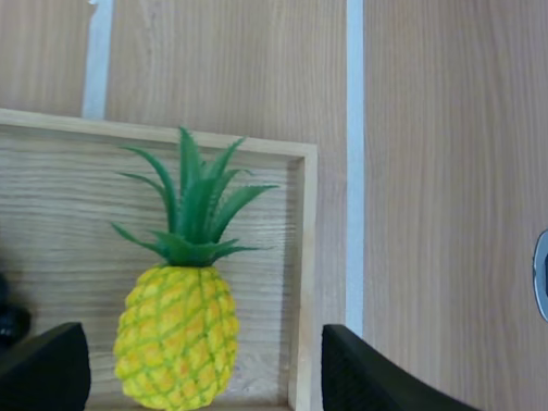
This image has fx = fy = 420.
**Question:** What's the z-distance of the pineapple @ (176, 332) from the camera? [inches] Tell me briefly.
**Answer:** Maybe 6.9 in.

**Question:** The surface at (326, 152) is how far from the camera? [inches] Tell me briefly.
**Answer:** Somewhere near 11.0 in.

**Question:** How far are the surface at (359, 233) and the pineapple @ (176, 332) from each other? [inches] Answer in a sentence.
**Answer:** My estimate is 5.7 in.

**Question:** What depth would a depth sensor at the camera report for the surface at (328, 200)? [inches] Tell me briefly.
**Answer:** Roughly 10.8 in from the viewpoint.

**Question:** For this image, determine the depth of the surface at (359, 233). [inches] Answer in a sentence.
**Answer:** The depth is 10.9 in.

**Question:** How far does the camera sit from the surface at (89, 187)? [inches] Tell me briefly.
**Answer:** Somewhere near 9.1 in.

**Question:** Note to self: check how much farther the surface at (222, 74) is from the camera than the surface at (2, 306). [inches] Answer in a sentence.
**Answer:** The gap is 3.0 in.

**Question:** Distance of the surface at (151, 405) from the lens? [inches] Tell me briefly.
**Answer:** Somewhere near 7.0 in.

